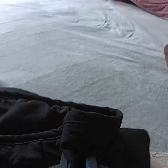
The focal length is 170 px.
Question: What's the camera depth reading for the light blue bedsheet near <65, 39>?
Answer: Its depth is about 428 mm.

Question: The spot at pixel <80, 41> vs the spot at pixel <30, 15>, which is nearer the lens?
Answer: The spot at pixel <80, 41>, by the look of it.

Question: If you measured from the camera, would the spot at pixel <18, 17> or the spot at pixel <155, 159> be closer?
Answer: Should be the spot at pixel <155, 159>.

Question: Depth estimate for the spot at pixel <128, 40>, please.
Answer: About 475 mm from the camera.

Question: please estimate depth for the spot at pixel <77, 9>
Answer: Roughly 693 mm from the viewpoint.

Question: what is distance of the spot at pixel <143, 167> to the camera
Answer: I'd estimate 136 mm.

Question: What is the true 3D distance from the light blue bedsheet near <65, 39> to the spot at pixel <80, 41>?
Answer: 38 mm or so.

